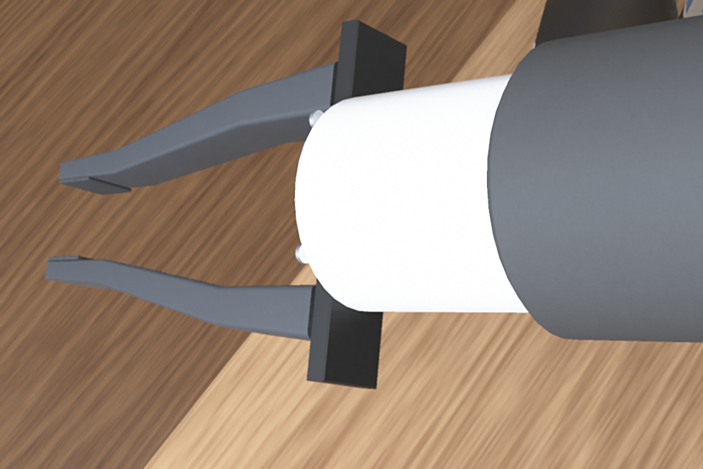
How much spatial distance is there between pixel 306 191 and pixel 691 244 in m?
0.10

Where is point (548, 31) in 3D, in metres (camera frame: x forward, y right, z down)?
(0.494, 0.085, -0.088)

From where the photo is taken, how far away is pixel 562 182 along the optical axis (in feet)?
0.74

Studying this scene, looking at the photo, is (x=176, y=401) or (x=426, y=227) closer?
(x=426, y=227)

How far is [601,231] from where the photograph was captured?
22.2 cm

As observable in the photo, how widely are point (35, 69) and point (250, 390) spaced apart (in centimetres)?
90.9

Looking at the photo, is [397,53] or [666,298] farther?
[397,53]

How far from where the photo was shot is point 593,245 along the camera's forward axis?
0.736ft

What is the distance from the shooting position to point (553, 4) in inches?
19.36

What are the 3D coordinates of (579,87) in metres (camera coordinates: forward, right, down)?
(0.229, 0.046, -0.029)

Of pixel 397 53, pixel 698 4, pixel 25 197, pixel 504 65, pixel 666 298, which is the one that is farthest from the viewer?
pixel 25 197

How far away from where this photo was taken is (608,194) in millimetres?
219

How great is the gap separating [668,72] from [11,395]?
1113mm

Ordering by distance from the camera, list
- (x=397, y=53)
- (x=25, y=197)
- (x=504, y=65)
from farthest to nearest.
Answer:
(x=25, y=197) > (x=504, y=65) > (x=397, y=53)

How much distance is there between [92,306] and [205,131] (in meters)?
0.97

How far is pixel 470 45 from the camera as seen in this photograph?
4.571ft

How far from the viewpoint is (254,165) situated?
1.33 meters

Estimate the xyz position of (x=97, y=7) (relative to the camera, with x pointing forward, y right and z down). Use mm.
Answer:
(1413, -314, -280)

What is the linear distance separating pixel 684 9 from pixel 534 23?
8.6 cm

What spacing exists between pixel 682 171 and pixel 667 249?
0.01m

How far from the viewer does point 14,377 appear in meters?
1.23

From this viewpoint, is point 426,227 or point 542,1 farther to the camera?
point 542,1

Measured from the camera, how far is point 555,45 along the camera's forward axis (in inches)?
9.76
